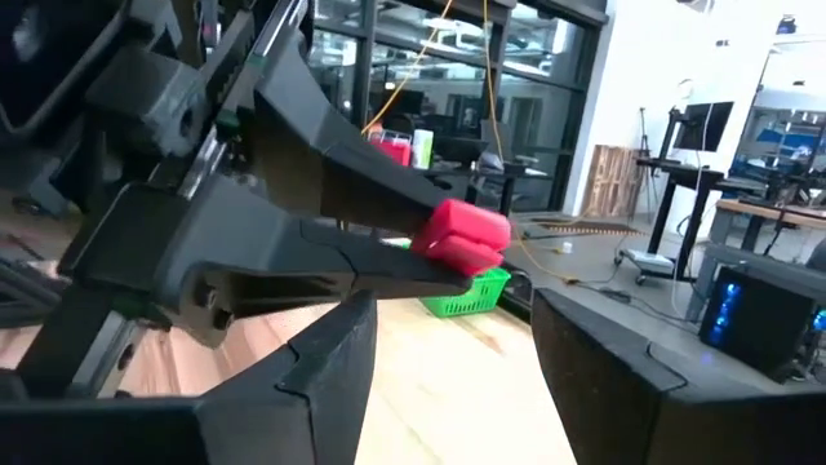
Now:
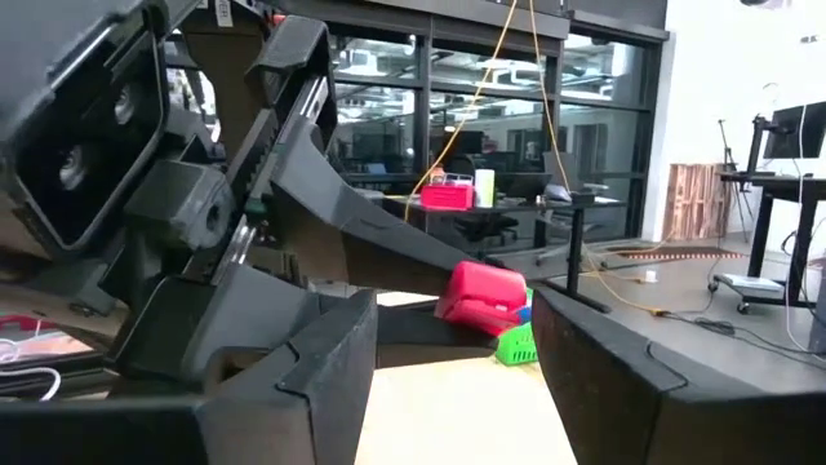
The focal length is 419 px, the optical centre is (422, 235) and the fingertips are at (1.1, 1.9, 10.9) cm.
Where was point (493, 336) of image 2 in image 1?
[467, 276]
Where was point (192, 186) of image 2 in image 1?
[167, 82]
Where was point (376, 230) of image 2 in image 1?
[360, 159]
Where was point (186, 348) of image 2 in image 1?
[158, 261]
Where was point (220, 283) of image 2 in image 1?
[195, 195]
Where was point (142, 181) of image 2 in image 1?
[104, 67]
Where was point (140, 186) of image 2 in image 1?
[102, 73]
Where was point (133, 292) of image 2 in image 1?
[89, 195]
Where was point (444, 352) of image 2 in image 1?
[419, 288]
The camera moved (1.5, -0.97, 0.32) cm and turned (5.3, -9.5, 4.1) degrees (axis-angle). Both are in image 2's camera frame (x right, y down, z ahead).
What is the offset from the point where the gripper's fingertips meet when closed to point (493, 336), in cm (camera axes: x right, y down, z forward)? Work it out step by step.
In image 1: (467, 276)
Lens distortion: small
Without the rotation = (467, 276) rotated by (-5.3, 9.5, -4.1) degrees = (545, 312)
Shift in x = 545 - 493 = 52 px
Pixels from centre = 545 - 422 = 123 px
Depth = (focal length * move right - pixels from centre * move ahead) / shift = (419 * 1.5 - 123 * 0.32) / 52 = (628.5 - 39.36) / 52 = 589.14 / 52 = 11.3 cm
Right of the camera = (x - centre x) * depth / focal length = (493 - 422) * 11.3 / 419 = 1.9 cm
Down from the camera = (y - centre y) * depth / focal length = (336 - 235) * 11.3 / 419 = 2.7 cm
From the fingertips = (right, down, depth) - fingertips = (1.9, 2.7, 11.3) - (1.1, 1.9, 10.9) = (0.8, 0.8, 0.4) cm
Between the fingers? yes
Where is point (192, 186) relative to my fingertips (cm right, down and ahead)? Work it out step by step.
In image 1: (167, 82)
Lens distortion: small
Without the rotation = (167, 82) rotated by (-5.3, 9.5, -4.1) degrees = (252, 149)
Shift in x = 252 - 192 = 60 px
Pixels from centre = 252 - 422 = -170 px
Depth = (focal length * move right - pixels from centre * move ahead) / shift = (419 * 1.5 - (-170) * 0.32) / 60 = (628.5 - (-54.4)) / 60 = 682.9 / 60 = 11.4 cm
Right of the camera = (x - centre x) * depth / focal length = (192 - 422) * 11.4 / 419 = -6.3 cm
Down from the camera = (y - centre y) * depth / focal length = (186 - 235) * 11.4 / 419 = -1.3 cm
From the fingertips = (right, down, depth) - fingertips = (-6.3, -1.3, 11.4) - (1.1, 1.9, 10.9) = (-7.4, -3.2, 0.5) cm
Between the fingers? no
